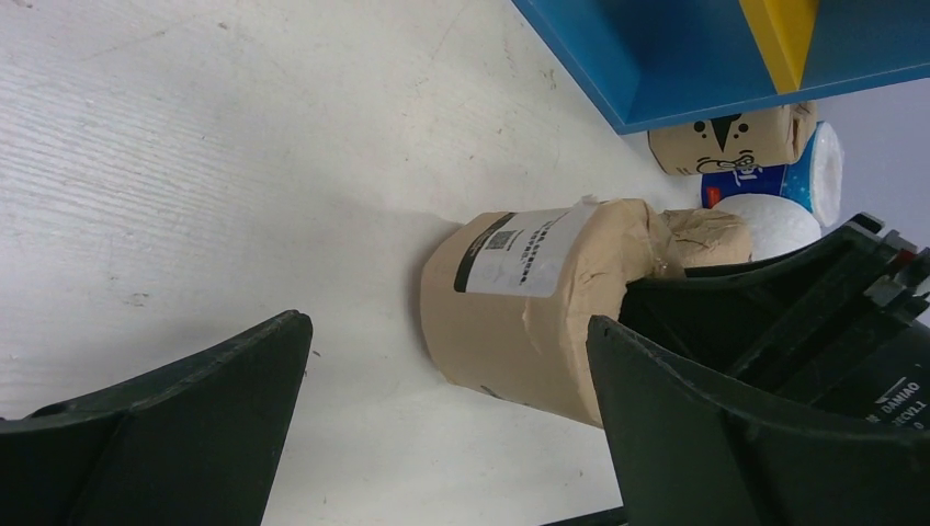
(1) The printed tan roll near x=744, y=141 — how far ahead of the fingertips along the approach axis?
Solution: 26.6 centimeters from the fingertips.
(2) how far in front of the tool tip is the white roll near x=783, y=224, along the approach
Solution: It's 24.8 centimeters.
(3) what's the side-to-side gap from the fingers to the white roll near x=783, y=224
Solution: 31.7 centimeters to the right, roughly.
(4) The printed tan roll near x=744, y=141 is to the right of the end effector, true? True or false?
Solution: True
